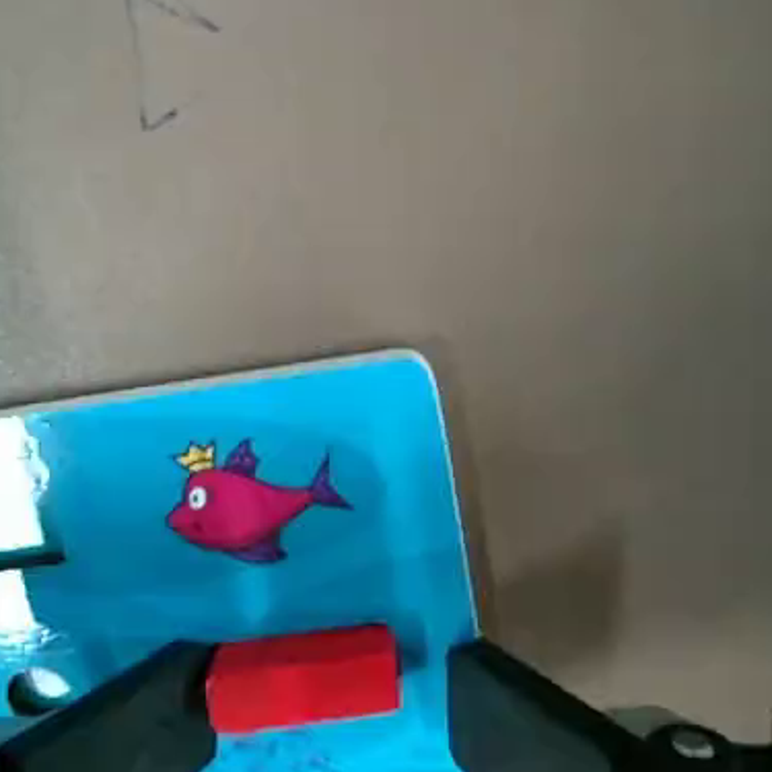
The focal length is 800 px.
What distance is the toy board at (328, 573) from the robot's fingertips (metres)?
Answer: 0.02m.
